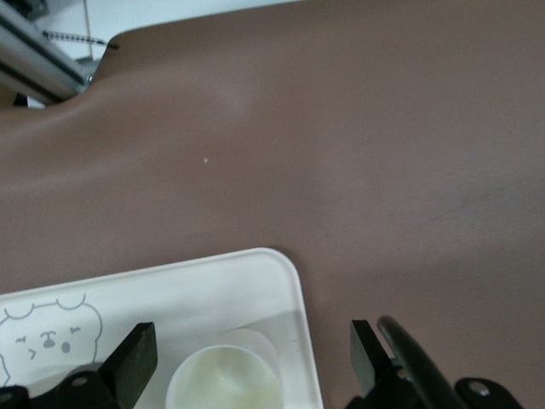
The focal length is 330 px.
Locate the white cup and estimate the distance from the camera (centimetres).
(226,384), 28.3 cm
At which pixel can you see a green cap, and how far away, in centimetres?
not in frame
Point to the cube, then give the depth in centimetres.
not in this picture
